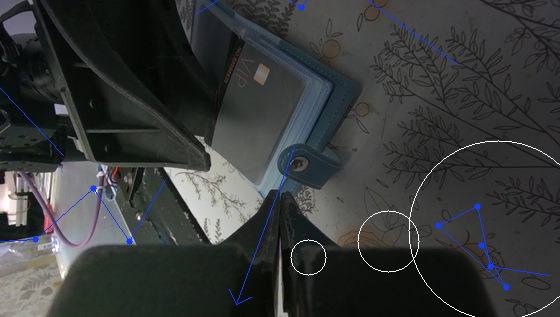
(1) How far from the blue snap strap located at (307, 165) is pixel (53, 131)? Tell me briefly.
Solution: Straight line: 26.5 cm.
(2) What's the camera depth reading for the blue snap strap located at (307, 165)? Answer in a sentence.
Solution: The camera is 14.4 cm from the blue snap strap located at (307, 165).
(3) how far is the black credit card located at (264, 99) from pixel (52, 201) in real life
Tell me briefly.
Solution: roughly 83.1 cm
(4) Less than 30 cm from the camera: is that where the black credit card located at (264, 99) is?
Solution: yes
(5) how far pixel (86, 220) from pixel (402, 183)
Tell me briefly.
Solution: Best guess: 58.6 cm.
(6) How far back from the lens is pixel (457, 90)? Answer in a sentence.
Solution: It's roughly 12.9 cm from the lens.
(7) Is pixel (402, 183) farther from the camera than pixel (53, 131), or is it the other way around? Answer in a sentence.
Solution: I think pixel (53, 131).
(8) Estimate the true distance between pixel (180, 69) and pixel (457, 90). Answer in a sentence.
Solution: I'd say 17.4 cm.
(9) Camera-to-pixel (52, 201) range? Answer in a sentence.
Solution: That's 74.3 cm.
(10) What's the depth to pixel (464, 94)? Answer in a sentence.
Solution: The camera is 12.8 cm from pixel (464, 94).
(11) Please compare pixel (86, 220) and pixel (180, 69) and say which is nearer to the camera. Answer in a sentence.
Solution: It's pixel (180, 69).
